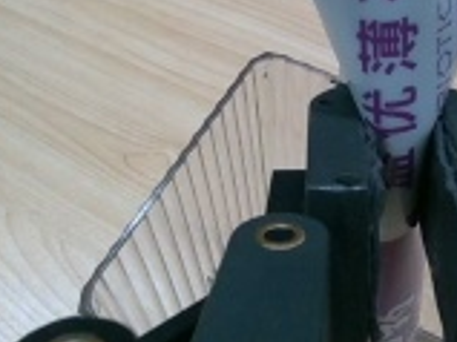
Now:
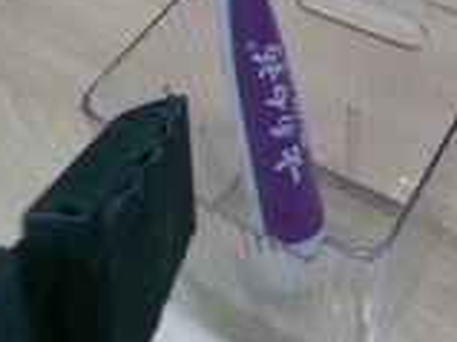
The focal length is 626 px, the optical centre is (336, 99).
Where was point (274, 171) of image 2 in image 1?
hidden
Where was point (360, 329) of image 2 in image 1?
out of view
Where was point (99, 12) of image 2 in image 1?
[66, 83]
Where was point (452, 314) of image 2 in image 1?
out of view
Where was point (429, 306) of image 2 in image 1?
out of view
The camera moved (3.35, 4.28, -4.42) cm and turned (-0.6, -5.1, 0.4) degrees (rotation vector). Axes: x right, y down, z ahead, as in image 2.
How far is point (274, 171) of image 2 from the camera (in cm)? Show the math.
Match in image 1: hidden, so can't triangulate
Estimated depth ≈ 22.9 cm
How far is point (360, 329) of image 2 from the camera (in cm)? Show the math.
Match in image 1: out of view, so can't triangulate
Estimated depth ≈ 20.1 cm
